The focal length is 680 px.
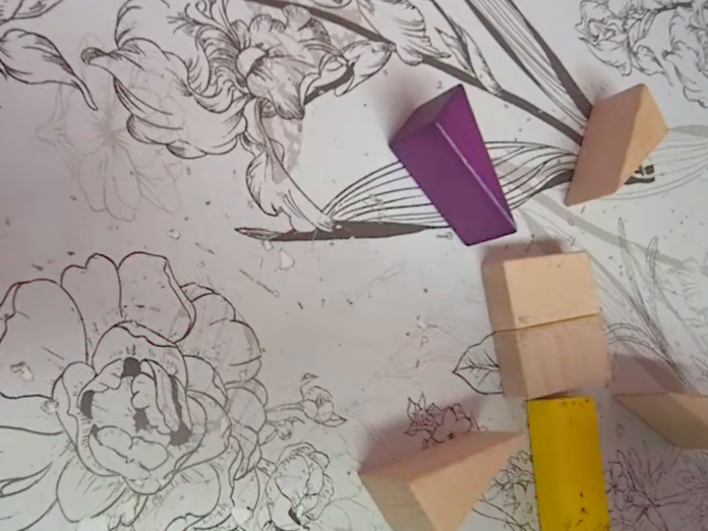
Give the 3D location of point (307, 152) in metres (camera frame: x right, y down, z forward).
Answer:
(-0.022, -0.044, 0.288)

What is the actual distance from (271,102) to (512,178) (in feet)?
0.454

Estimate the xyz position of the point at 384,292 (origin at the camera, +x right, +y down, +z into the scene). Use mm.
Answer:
(10, 11, 300)

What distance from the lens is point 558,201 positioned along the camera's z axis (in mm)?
381

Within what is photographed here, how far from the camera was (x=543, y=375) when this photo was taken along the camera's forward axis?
329mm

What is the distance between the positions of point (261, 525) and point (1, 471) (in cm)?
9.5

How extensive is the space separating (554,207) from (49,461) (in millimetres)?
277

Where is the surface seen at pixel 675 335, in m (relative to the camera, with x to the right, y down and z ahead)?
(0.174, 0.038, 0.421)

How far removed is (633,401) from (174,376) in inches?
9.78

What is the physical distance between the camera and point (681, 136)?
1.508 feet

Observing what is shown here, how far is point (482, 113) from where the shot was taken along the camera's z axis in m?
0.358

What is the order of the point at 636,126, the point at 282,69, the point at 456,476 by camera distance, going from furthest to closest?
the point at 636,126, the point at 282,69, the point at 456,476

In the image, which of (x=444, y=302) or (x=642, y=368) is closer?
(x=444, y=302)

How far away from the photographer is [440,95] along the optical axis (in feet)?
1.121

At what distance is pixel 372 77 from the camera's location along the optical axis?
318mm

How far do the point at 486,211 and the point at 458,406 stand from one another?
8.1 cm

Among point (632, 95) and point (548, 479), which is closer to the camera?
point (548, 479)

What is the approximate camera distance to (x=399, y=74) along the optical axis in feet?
1.075

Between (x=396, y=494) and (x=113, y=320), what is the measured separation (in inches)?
4.83

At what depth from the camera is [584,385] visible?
0.345 metres

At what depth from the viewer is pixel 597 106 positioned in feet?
1.336

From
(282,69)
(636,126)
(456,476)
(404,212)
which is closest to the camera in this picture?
(456,476)

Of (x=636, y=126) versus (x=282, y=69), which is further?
(x=636, y=126)
